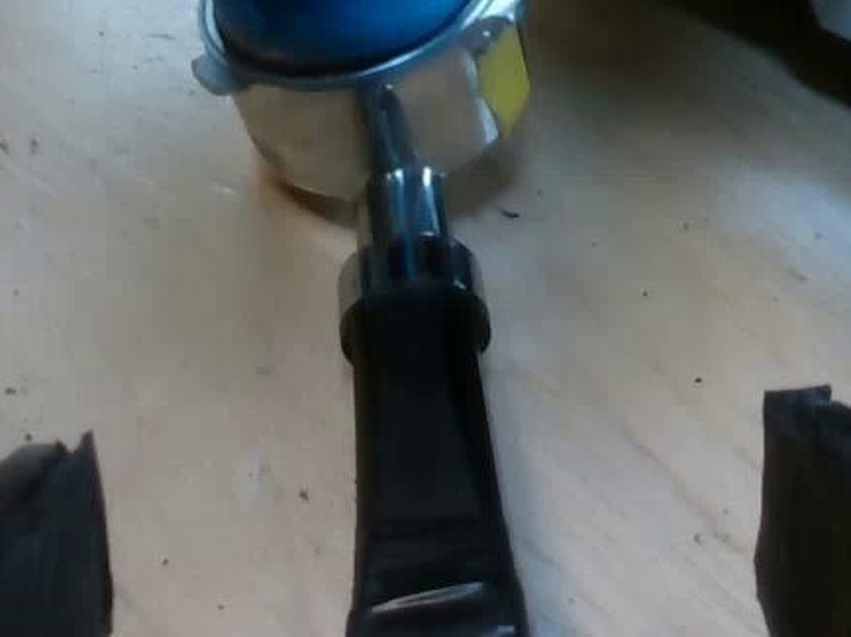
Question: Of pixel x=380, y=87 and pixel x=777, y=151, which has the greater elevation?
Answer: pixel x=380, y=87

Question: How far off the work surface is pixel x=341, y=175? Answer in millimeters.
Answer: 18

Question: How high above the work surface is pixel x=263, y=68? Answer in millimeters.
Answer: 39

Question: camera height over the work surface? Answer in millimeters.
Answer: 186

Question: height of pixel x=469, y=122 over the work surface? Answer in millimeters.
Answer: 29

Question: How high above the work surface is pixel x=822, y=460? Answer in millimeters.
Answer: 99

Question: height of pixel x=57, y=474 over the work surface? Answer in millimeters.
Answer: 94

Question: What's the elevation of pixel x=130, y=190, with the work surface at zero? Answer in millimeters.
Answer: 0

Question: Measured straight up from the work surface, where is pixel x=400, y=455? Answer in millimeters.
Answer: 25

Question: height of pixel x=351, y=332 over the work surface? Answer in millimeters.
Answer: 17

